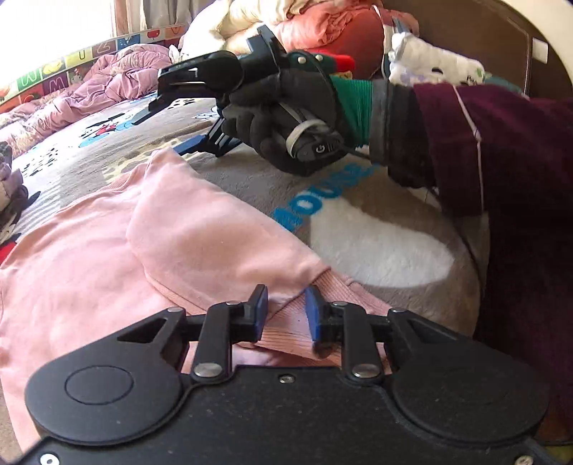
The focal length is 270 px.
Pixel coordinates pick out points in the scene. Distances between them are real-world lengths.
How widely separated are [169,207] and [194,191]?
0.027m

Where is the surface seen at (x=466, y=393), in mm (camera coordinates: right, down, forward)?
(43, 40, 45)

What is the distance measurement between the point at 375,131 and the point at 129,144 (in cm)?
44.6

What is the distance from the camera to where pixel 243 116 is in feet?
0.774

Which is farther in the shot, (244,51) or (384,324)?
(244,51)

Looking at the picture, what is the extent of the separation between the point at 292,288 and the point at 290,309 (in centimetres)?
1.5

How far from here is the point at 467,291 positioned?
0.558ft

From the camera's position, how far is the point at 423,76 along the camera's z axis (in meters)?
0.413

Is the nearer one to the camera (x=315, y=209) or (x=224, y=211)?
(x=224, y=211)

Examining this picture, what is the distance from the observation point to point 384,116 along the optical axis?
196 mm

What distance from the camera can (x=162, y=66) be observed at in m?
1.086

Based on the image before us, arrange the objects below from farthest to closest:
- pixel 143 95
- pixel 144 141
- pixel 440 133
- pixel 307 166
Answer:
pixel 143 95
pixel 144 141
pixel 307 166
pixel 440 133

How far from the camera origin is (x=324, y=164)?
0.835 ft

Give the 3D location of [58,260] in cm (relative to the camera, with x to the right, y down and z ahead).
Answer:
(-21.7, 2.8, 18.2)

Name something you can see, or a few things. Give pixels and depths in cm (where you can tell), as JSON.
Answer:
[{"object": "pink sweatshirt", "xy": [107, 258], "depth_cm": 18.6}, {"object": "crumpled pink quilt", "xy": [118, 78], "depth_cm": 101.4}, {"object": "ribbed hem", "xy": [286, 332], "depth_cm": 13.4}, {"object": "cartoon blanket", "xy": [376, 250], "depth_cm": 19.7}, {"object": "maroon sleeve", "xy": [501, 150]}]

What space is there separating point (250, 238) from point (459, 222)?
0.645ft

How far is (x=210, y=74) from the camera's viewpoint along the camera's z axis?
0.732ft

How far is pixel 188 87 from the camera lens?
0.226m
